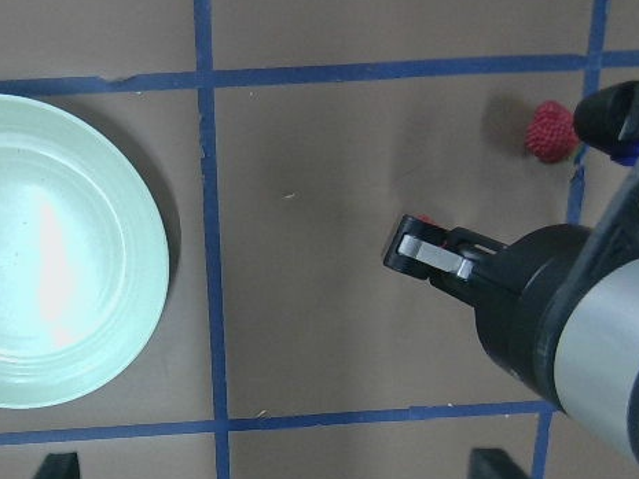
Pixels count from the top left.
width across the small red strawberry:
3.1cm
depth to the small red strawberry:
38.4cm
